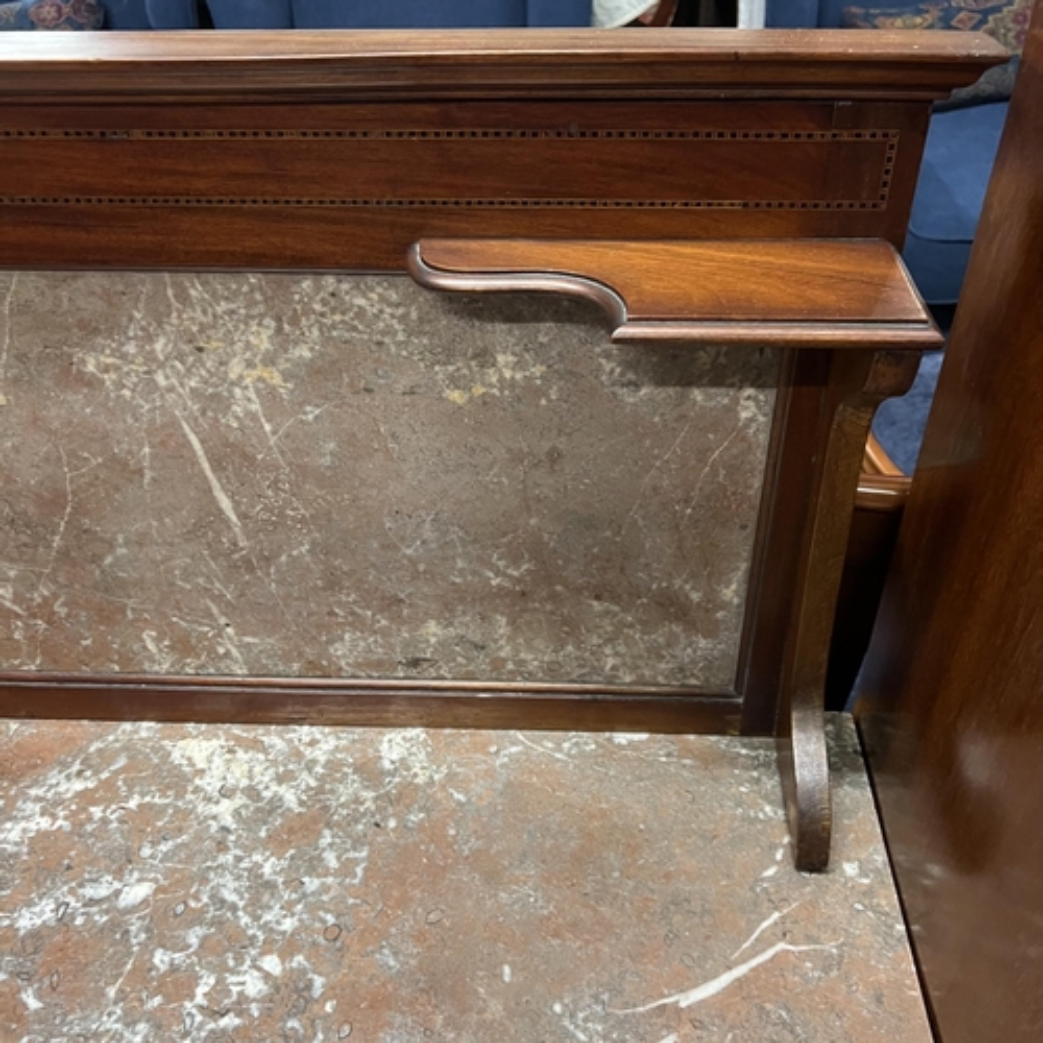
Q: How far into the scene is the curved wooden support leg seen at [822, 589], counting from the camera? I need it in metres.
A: 0.866 m.
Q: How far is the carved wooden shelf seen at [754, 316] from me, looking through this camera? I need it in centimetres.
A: 71.7 cm.
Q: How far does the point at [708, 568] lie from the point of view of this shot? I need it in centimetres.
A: 91.2 cm.
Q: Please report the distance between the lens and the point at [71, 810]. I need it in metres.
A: 0.937 m.
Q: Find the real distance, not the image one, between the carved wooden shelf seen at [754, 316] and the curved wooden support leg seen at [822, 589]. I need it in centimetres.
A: 21.0 cm.
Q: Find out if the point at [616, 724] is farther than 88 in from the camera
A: No.
